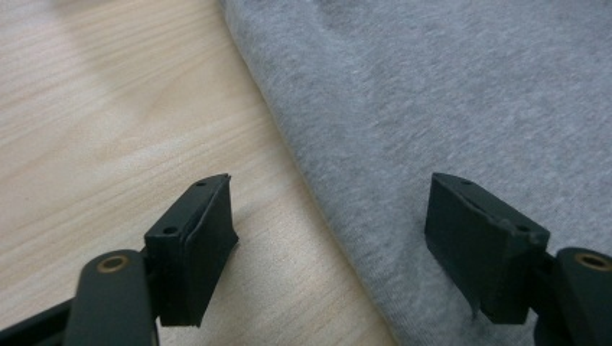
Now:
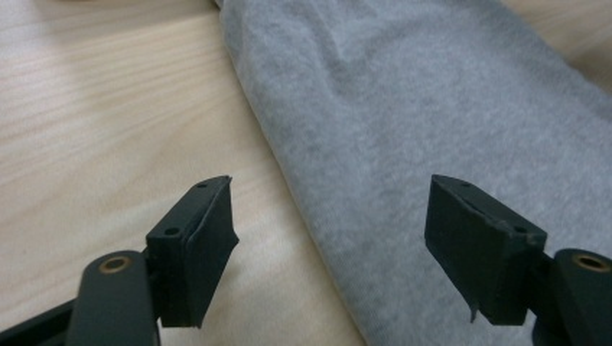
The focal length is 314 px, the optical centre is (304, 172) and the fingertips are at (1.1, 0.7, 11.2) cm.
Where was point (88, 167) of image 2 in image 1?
[85, 123]
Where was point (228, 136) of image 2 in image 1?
[220, 84]
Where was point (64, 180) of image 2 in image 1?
[63, 136]
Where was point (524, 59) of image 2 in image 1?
out of view
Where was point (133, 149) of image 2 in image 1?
[127, 103]
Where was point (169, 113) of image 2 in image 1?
[162, 68]
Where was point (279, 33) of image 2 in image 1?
out of view
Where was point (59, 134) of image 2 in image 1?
[59, 96]
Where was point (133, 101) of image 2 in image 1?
[128, 61]
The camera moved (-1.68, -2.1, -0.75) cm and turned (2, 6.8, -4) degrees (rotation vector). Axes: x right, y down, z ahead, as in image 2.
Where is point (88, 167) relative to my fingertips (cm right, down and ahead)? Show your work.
Same point in image 1: (85, 123)
Lens distortion: small
With the camera's turn undone = (85, 123) rotated by (-2, -6.8, 4) degrees = (30, 112)
Shift in x = 30 - 88 = -58 px
Pixels from centre = 30 - 304 = -274 px
Depth = (focal length * move right - pixels from centre * move ahead) / shift = (314 * (-1.68) - (-274) * (-0.75)) / (-58) = (-527.52 - 205.5) / (-58) = -733.02 / (-58) = 12.6 cm
Right of the camera = (x - centre x) * depth / focal length = (88 - 304) * 12.6 / 314 = -8.7 cm
Down from the camera = (y - centre y) * depth / focal length = (167 - 172) * 12.6 / 314 = -0.2 cm
From the fingertips = (right, down, depth) - fingertips = (-8.7, -0.2, 12.6) - (1.1, 0.7, 11.2) = (-9.8, -0.9, 1.4) cm
Between the fingers? no
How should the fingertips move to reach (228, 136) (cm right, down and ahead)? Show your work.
Same point in image 1: (220, 84)
Lens distortion: small
With the camera's turn undone = (220, 84) rotated by (-2, -6.8, 4) degrees = (186, 85)
Shift in y = 85 - 136 = -51 px
Pixels from centre = 85 - 172 = -87 px
Depth = (focal length * move down - pixels from centre * move ahead) / shift = (314 * (-2.1) - (-87) * (-0.75)) / (-51) = (-659.4 - 65.25) / (-51) = -724.65 / (-51) = 14.2 cm
Right of the camera = (x - centre x) * depth / focal length = (228 - 304) * 14.2 / 314 = -3.4 cm
Down from the camera = (y - centre y) * depth / focal length = (136 - 172) * 14.2 / 314 = -1.6 cm
From the fingertips = (right, down, depth) - fingertips = (-3.4, -1.6, 14.2) - (1.1, 0.7, 11.2) = (-4.5, -2.3, 3.0) cm
Between the fingers? no
